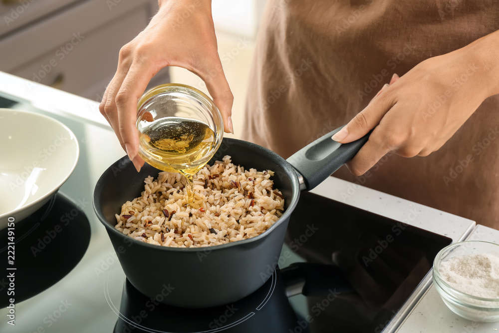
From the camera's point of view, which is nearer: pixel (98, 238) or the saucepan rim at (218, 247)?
the saucepan rim at (218, 247)
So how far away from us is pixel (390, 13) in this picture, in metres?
0.746 metres
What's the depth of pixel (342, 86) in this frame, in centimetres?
81.0 centimetres
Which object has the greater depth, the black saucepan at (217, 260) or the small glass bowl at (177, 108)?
the small glass bowl
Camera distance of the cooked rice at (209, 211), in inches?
25.1 inches
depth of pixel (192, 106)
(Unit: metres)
0.672 metres
